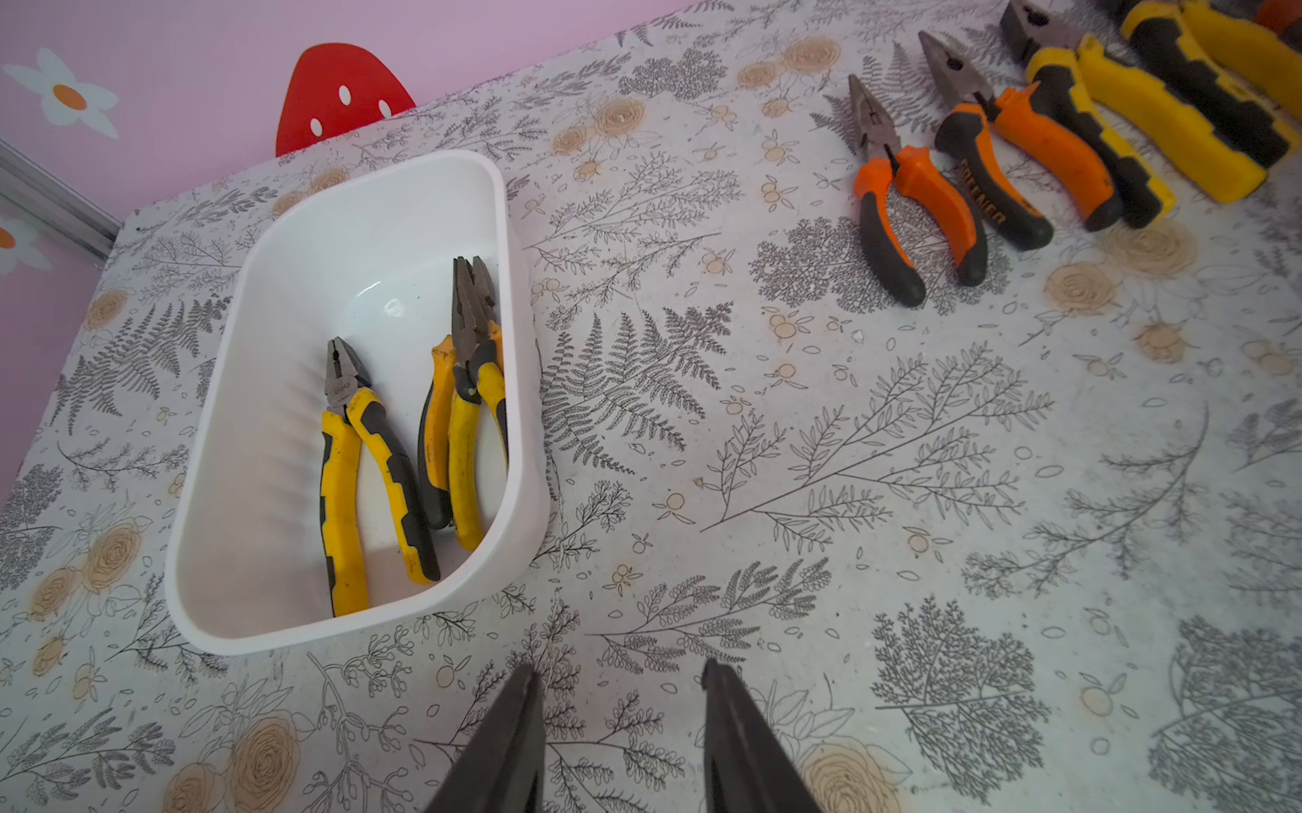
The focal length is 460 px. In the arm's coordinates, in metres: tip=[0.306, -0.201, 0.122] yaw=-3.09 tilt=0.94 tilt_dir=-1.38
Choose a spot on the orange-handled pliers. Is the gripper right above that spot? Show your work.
Orange-handled pliers: at (892, 164)
Going straight down, the gripper lands at: (685, 668)
Gap right in the picture ≈ 0.130 m
Gap up in the picture ≈ 0.236 m
Picture right, in the arm's axes = (cos(yaw), sin(yaw)) = (cos(-3.09), sin(-3.09)) = (-0.999, -0.052)
Picture up, in the arm's axes = (-sin(yaw), cos(yaw)) = (0.052, -0.999)
Move = gap right * picture right + gap up * picture up = 0.130 * (-0.999, -0.052) + 0.236 * (0.052, -0.999) = (-0.118, -0.243) m
New position = tip + move = (0.306, -0.201) + (-0.118, -0.243) = (0.188, -0.444) m
Length of the move = sqrt((-0.118)^2 + (-0.243)^2) = 0.270 m
Lined up (within 0.02 m)? 0.270 >= 0.02, so no
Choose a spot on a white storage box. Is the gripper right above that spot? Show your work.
White storage box: at (346, 272)
Going straight down, the gripper lands at: (685, 668)
Gap right in the picture ≈ -0.208 m
Gap up in the picture ≈ 0.217 m
Picture right, in the arm's axes = (cos(yaw), sin(yaw)) = (cos(-3.09), sin(-3.09)) = (-0.999, -0.052)
Picture up, in the arm's axes = (-sin(yaw), cos(yaw)) = (0.052, -0.999)
Move = gap right * picture right + gap up * picture up = -0.208 * (-0.999, -0.052) + 0.217 * (0.052, -0.999) = (0.219, -0.206) m
New position = tip + move = (0.306, -0.201) + (0.219, -0.206) = (0.525, -0.407) m
Length of the move = sqrt(0.219^2 + (-0.206)^2) = 0.301 m
Lined up (within 0.02 m)? 0.301 >= 0.02, so no
